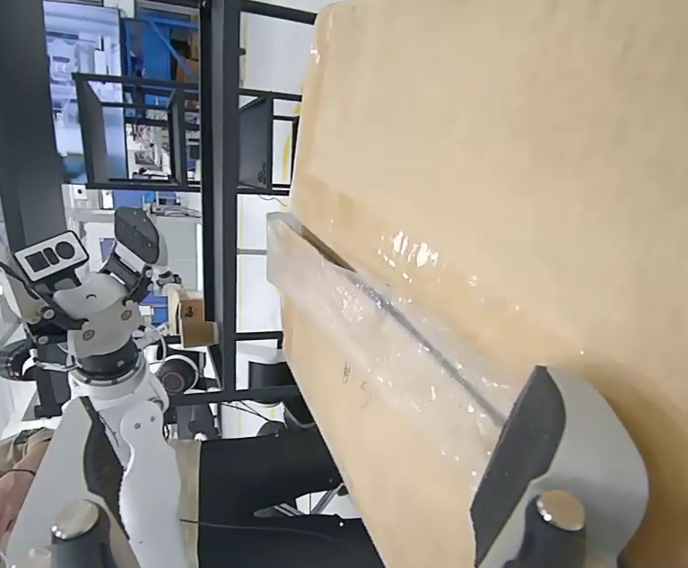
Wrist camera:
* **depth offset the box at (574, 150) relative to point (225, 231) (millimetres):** -640
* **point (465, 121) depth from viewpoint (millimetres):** 144
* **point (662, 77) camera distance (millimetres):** 90
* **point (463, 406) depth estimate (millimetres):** 138
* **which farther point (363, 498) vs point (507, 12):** point (363, 498)
